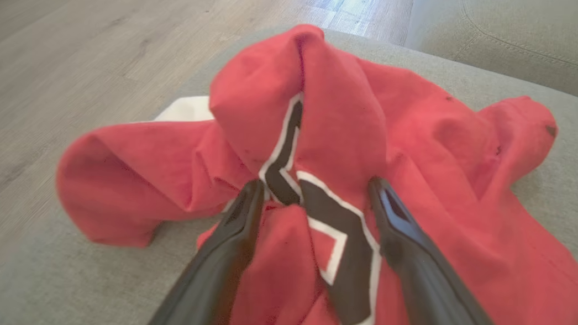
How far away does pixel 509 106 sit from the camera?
13.9 centimetres

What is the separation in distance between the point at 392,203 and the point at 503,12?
0.420m

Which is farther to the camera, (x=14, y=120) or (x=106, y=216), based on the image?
(x=14, y=120)

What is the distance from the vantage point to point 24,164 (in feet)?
2.070

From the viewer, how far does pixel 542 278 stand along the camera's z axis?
4.08 inches

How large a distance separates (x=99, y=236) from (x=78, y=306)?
0.034m

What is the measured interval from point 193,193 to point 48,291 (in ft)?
0.299

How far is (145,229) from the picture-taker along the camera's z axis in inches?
5.33

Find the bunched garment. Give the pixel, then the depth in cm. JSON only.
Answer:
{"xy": [431, 135], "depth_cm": 11.5}

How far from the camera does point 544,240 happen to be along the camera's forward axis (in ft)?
0.379

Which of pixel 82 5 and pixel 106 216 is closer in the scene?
pixel 106 216

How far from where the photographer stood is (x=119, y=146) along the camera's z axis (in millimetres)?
112

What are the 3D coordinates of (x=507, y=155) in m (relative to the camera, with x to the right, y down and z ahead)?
(0.105, -0.003, 0.119)

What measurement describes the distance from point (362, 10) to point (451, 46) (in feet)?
2.387

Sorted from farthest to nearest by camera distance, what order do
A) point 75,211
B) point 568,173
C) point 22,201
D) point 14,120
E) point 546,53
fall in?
point 14,120
point 22,201
point 546,53
point 568,173
point 75,211

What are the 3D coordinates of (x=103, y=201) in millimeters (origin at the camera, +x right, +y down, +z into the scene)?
(-76, 16, 117)

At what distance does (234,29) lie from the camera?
901 mm

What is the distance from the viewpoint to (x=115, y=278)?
5.20 inches
